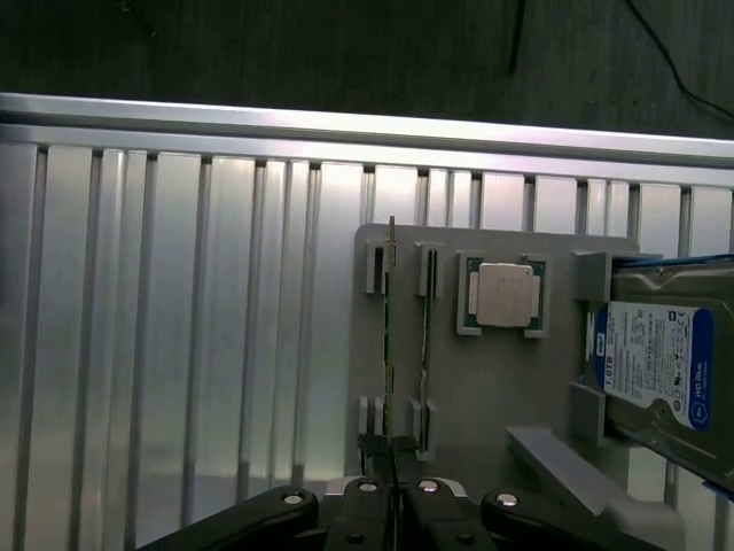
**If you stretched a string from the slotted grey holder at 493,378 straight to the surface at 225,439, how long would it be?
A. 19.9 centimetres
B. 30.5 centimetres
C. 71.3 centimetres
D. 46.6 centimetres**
A.

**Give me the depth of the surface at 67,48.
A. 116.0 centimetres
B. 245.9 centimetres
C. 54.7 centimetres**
A.

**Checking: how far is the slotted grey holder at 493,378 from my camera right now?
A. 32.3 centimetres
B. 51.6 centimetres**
A.

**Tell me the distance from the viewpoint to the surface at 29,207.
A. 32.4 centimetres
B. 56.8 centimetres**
A.

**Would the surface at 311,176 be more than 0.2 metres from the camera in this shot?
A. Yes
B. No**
A.

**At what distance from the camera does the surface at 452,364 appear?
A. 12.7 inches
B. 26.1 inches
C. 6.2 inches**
A.

